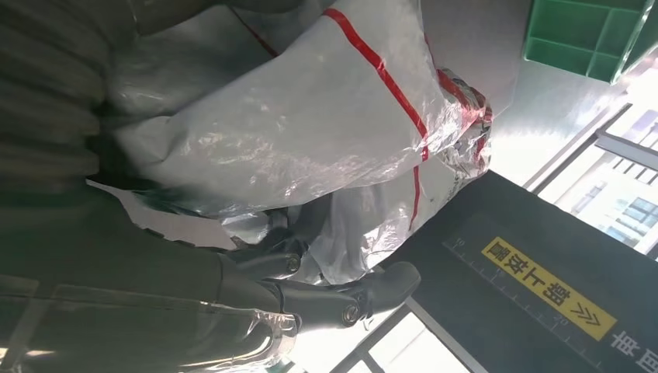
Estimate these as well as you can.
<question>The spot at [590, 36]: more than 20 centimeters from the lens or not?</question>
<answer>yes</answer>
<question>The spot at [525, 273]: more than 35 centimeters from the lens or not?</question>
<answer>no</answer>
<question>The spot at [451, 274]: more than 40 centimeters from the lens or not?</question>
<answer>no</answer>
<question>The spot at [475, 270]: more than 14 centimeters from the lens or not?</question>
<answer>yes</answer>
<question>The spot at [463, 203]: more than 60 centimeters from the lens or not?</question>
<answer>no</answer>
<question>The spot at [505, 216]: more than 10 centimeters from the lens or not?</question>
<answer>yes</answer>
